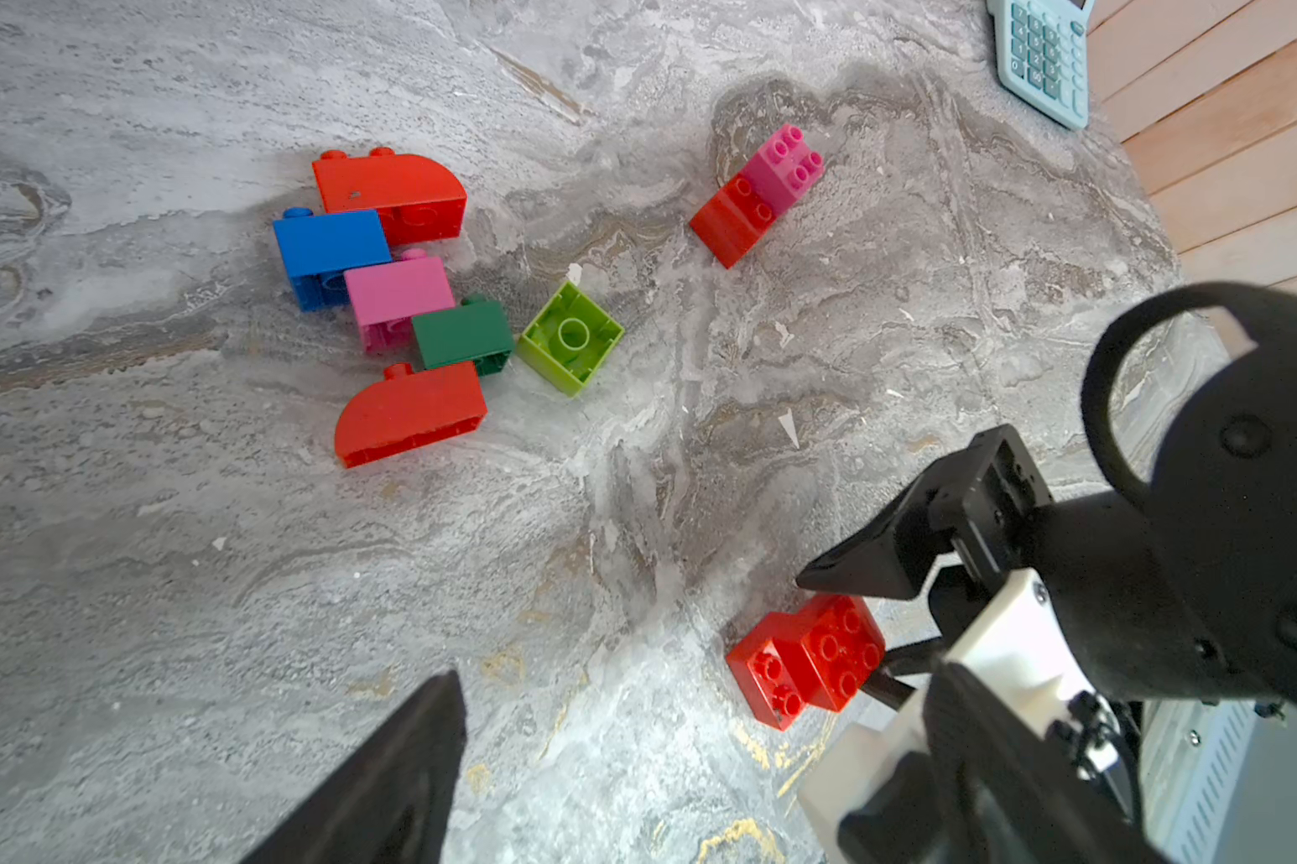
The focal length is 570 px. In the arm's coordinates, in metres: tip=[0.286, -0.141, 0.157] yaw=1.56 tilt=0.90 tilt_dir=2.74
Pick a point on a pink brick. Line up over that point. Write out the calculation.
Pink brick: at (395, 292)
Where the gripper would land: (534, 632)
Gap right in the image: about -0.064 m
Gap up in the image: about 0.106 m
Image right, in the arm's axes = (cos(yaw), sin(yaw)) = (cos(1.56), sin(1.56)) = (0.011, 1.000)
Image up, in the arm's axes = (-sin(yaw), cos(yaw)) = (-1.000, 0.011)
Move = gap right * image right + gap up * image up = -0.064 * (0.011, 1.000) + 0.106 * (-1.000, 0.011) = (-0.107, -0.063) m
Target = tip + move = (0.286, -0.141) + (-0.107, -0.063) = (0.179, -0.204) m
Distance to move = sqrt((-0.107)^2 + (-0.063)^2) = 0.124 m
Already lined up (within 0.02 m)? 0.124 >= 0.02, so no
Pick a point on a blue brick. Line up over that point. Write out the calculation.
Blue brick: at (328, 243)
Where the gripper would land: (534, 632)
Gap right in the image: about -0.086 m
Gap up in the image: about 0.118 m
Image right, in the arm's axes = (cos(yaw), sin(yaw)) = (cos(1.56), sin(1.56)) = (0.011, 1.000)
Image up, in the arm's axes = (-sin(yaw), cos(yaw)) = (-1.000, 0.011)
Move = gap right * image right + gap up * image up = -0.086 * (0.011, 1.000) + 0.118 * (-1.000, 0.011) = (-0.119, -0.085) m
Target = tip + move = (0.286, -0.141) + (-0.119, -0.085) = (0.167, -0.226) m
Distance to move = sqrt((-0.119)^2 + (-0.085)^2) = 0.146 m
Already lined up (within 0.02 m)? 0.146 >= 0.02, so no
